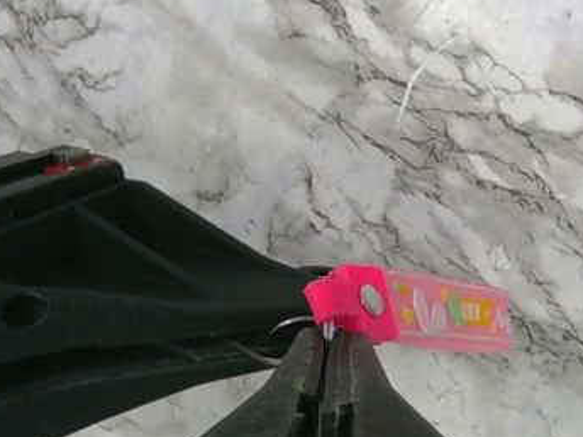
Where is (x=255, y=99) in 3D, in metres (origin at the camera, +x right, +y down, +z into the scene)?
(-0.016, -0.054, 0.309)

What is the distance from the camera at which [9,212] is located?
0.178m

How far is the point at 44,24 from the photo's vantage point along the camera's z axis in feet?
1.146

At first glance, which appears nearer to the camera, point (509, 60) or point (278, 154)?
point (509, 60)

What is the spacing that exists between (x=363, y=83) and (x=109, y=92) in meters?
0.129

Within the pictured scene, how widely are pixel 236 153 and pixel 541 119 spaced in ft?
0.448

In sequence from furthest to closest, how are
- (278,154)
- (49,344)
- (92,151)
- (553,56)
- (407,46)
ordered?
(92,151) → (278,154) → (407,46) → (553,56) → (49,344)

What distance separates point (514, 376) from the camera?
27.5 cm

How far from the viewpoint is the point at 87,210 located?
7.50 inches

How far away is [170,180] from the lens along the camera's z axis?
330 mm

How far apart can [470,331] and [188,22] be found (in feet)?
0.675

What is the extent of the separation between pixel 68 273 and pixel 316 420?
11.2 cm

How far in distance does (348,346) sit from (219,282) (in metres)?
0.064

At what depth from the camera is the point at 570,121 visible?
0.257m

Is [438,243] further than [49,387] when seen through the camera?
Yes

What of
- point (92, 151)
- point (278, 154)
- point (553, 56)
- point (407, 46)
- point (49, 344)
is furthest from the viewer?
point (92, 151)

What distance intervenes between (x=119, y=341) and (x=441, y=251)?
0.159 meters

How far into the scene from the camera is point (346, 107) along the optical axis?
29.3 centimetres

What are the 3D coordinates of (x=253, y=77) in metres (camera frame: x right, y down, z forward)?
(-0.016, -0.063, 0.308)

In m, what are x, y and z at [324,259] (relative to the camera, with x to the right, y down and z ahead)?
(0.015, 0.019, 0.304)

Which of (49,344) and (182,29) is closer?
(49,344)

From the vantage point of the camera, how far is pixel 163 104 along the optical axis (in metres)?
0.328

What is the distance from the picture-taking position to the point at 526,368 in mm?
272
